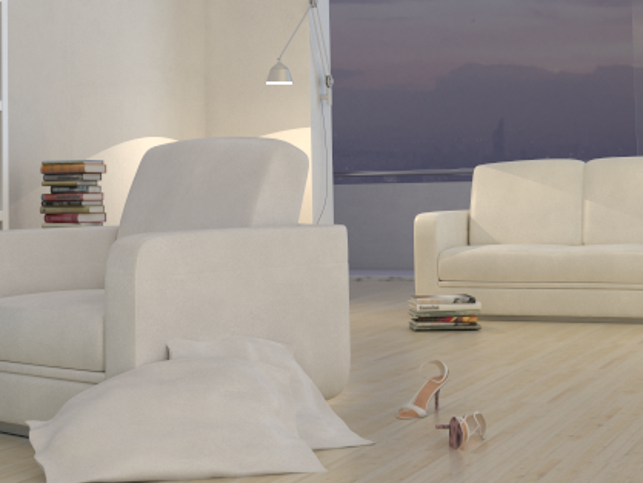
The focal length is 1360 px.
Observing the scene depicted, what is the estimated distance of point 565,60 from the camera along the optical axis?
15.9 meters

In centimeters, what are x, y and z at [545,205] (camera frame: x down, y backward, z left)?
(-21, -775, -125)

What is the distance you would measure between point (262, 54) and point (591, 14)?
8540 mm

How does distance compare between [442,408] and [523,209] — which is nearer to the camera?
[442,408]

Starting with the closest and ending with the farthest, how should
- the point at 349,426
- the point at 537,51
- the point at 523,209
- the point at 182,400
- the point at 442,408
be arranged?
the point at 182,400
the point at 349,426
the point at 442,408
the point at 523,209
the point at 537,51

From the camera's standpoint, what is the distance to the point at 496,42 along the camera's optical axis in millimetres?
15599

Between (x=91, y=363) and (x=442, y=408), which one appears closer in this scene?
(x=91, y=363)

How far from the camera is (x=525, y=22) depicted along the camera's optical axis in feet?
51.5

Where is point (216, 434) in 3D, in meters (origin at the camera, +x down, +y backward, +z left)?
(0.46, -3.35, 0.26)

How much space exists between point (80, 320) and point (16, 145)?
3.10 meters

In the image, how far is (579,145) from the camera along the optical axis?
52.3ft

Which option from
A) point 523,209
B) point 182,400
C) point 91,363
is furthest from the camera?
point 523,209

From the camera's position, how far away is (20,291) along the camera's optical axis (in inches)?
165

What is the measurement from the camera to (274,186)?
4.10 m

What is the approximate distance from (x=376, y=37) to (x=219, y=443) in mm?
12147

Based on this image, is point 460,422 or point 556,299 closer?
point 460,422

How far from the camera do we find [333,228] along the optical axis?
4109 mm

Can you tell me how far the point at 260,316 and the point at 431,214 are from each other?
369 cm

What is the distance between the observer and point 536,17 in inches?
620

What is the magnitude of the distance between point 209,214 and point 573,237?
12.9 ft

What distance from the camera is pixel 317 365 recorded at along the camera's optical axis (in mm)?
4046

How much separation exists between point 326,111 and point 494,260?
1.76 metres

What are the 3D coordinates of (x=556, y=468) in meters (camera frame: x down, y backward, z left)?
(0.54, -3.40, -0.56)
